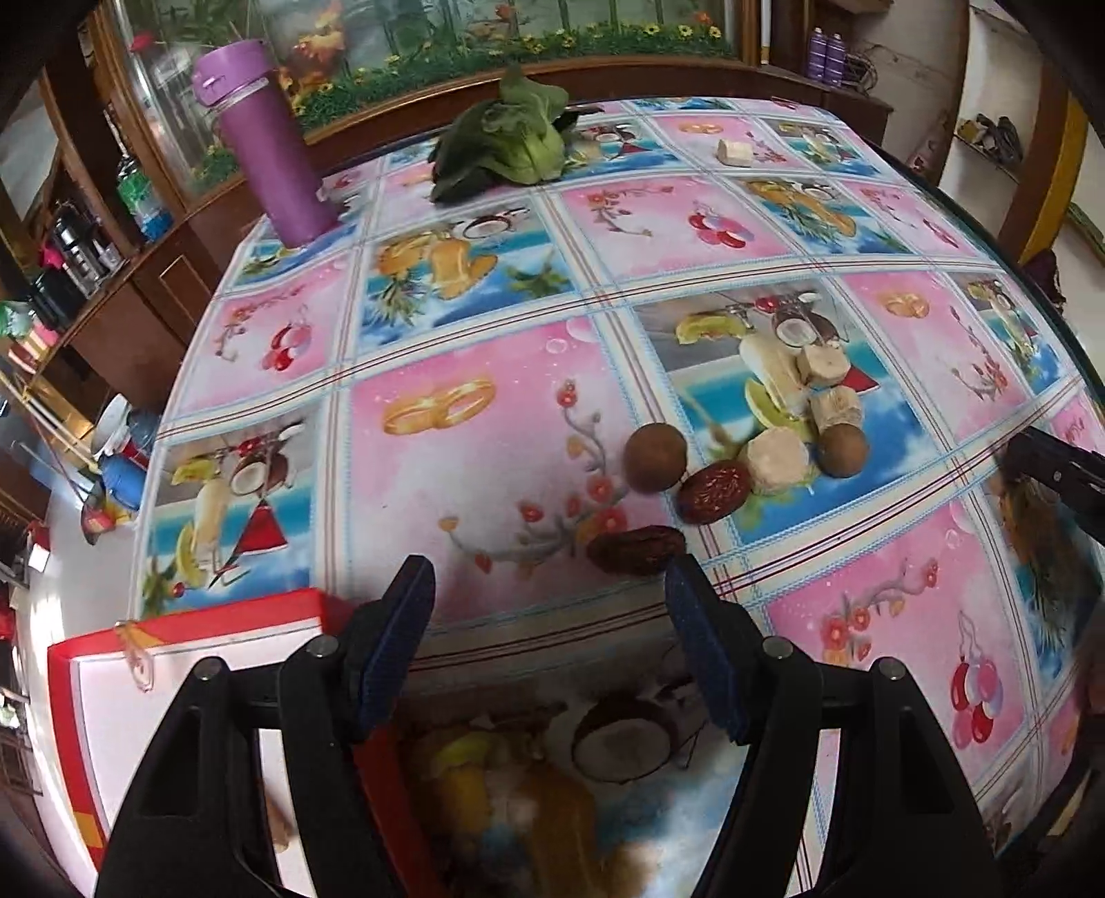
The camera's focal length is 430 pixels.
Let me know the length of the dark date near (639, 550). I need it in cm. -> Around 3.2 centimetres.
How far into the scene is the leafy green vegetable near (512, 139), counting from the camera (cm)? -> Around 24.6 centimetres.
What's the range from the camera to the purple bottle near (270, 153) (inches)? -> Around 8.9 inches.
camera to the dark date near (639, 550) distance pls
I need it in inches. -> Around 5.1 inches.
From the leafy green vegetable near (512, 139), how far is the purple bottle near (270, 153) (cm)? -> Around 20.5 centimetres.
